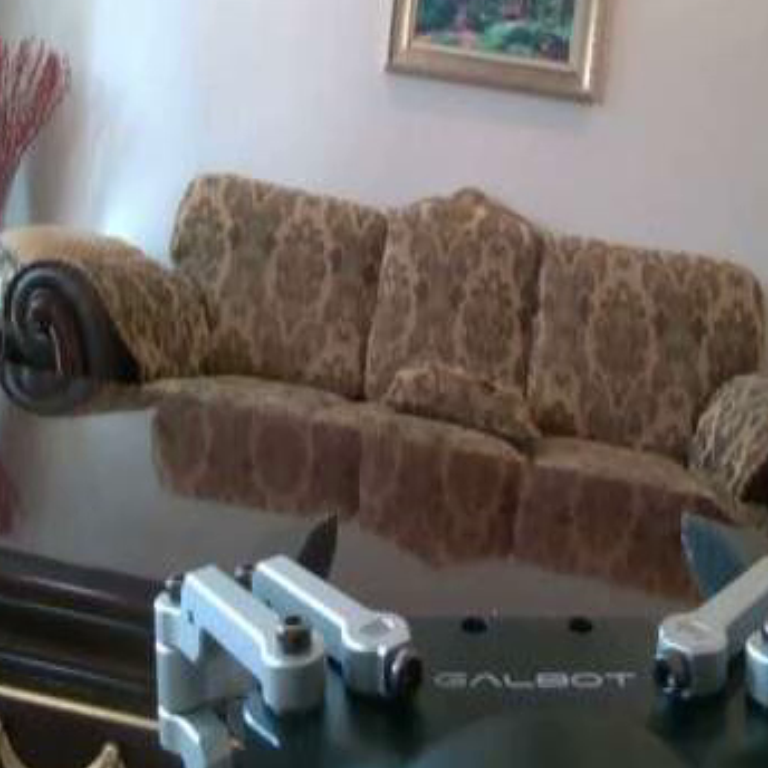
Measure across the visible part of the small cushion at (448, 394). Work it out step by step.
Real span ≈ 38.2 cm
Opposite edges: (394, 379), (529, 418)
Apparent span = √((529 − 394)² + (418 − 379)²) = 141 px
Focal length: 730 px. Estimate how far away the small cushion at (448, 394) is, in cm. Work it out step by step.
Distance from the camera = focal length × real span ÷ apparent span = 730 × 38.2 ÷ 141 = 197.8 cm
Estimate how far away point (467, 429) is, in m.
1.947
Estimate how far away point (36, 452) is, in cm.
95.5
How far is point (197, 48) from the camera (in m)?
2.880
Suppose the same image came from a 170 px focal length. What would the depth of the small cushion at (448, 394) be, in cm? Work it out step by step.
Distance from the camera = focal length × real span ÷ apparent span = 170 × 38.2 ÷ 141 = 46.1 cm
